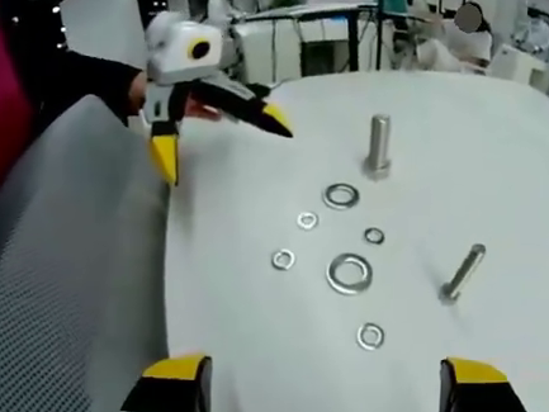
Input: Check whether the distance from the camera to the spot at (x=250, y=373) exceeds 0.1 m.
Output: yes
